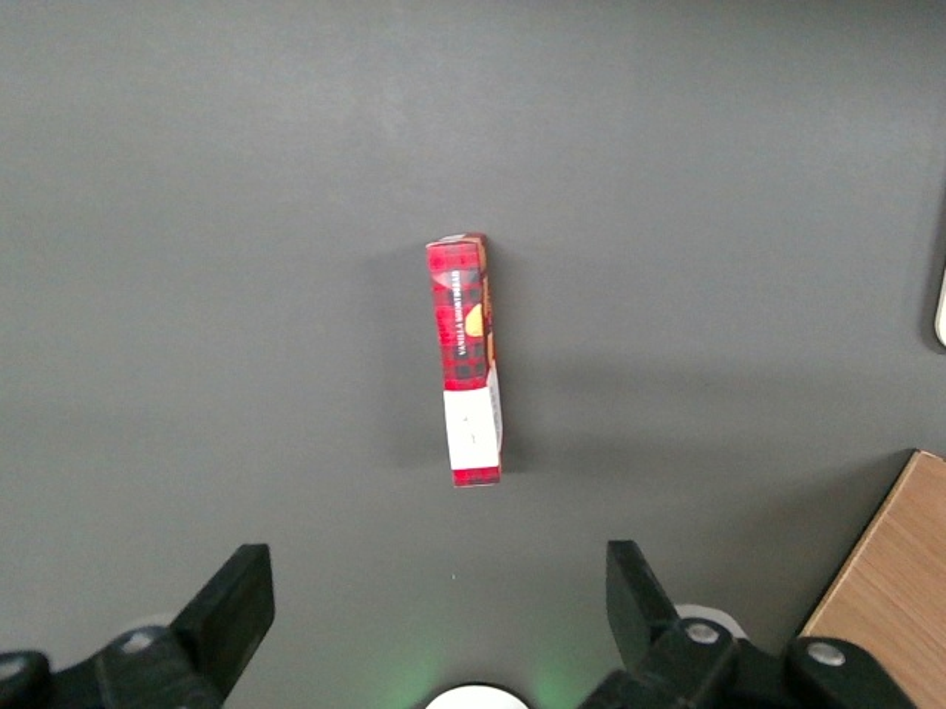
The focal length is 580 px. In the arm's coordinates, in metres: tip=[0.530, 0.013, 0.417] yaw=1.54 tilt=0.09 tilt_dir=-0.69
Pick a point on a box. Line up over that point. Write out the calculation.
Box: pixel (454, 257)
Going straight down, the gripper lands at: (481, 335)
Gap right in the image ~ -0.021 m
Gap up in the image ~ 0.062 m
Image right, in the arm's axes = (cos(yaw), sin(yaw)) = (cos(1.54), sin(1.54)) = (0.031, 1.000)
Image up, in the arm's axes = (-sin(yaw), cos(yaw)) = (-1.000, 0.031)
Move = gap right * image right + gap up * image up = -0.021 * (0.031, 1.000) + 0.062 * (-1.000, 0.031) = (-0.063, -0.019) m
Target = tip + move = (0.530, 0.013) + (-0.063, -0.019) = (0.467, -0.006) m
Length of the move = sqrt((-0.063)**2 + (-0.019)**2) = 0.066 m
Lined up before moving (within 0.02 m)? 0.066 >= 0.02, so no
